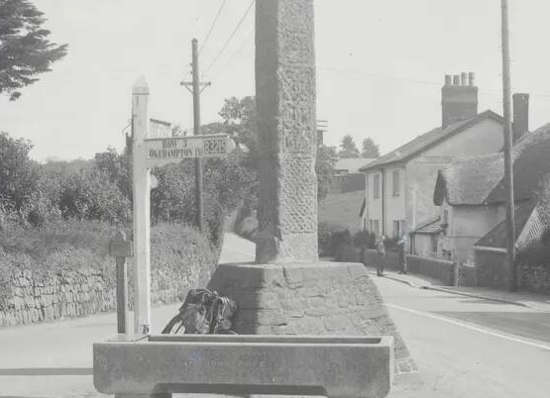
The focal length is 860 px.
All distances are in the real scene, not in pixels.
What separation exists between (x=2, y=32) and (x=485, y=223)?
29436 mm

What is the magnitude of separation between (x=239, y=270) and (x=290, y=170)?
1339mm

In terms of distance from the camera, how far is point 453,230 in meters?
41.6

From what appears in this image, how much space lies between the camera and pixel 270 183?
398 inches

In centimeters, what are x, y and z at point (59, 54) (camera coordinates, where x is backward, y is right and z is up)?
(-1637, -416, 279)

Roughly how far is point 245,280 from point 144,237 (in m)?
1.23

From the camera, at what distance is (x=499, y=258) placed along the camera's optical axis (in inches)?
1216

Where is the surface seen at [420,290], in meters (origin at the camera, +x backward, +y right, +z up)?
(-30.79, 5.19, -3.26)

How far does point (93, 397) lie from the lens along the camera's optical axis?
948cm

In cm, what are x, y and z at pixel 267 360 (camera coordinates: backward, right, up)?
(-743, -7, -139)

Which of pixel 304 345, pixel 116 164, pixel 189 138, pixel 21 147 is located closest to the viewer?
pixel 304 345

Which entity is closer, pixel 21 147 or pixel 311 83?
pixel 311 83

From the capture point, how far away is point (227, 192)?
4350cm

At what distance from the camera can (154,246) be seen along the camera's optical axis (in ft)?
85.6

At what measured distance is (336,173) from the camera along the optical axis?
234 ft

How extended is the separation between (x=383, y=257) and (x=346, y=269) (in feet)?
99.7

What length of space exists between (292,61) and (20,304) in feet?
39.3

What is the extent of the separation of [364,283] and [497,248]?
22643mm

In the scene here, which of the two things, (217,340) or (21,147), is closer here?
(217,340)

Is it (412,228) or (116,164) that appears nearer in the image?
(116,164)

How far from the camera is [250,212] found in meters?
64.1

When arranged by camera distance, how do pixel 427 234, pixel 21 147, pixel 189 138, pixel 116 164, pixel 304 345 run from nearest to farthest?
pixel 304 345 < pixel 189 138 < pixel 21 147 < pixel 116 164 < pixel 427 234

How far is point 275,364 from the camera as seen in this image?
24.4 ft
